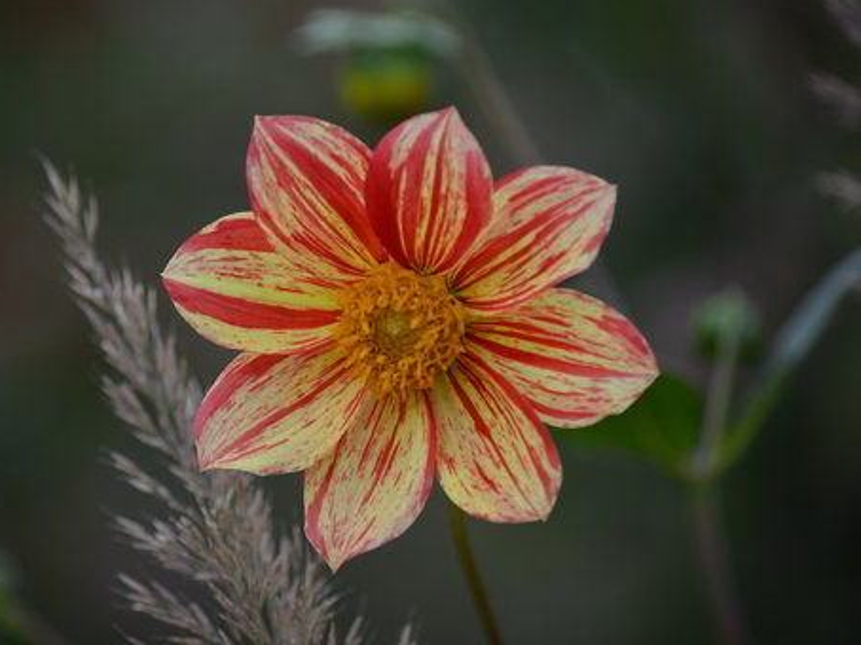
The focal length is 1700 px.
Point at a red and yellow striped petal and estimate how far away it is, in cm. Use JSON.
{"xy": [567, 355], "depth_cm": 29.1}
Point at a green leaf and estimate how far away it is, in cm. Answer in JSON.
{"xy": [651, 425], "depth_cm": 35.9}
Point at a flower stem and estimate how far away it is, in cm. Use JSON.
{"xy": [715, 406], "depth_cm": 39.5}
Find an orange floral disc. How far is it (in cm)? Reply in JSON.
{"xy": [401, 329], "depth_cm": 30.8}
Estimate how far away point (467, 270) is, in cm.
31.0
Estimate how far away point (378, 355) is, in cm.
30.9
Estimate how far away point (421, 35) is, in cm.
47.2
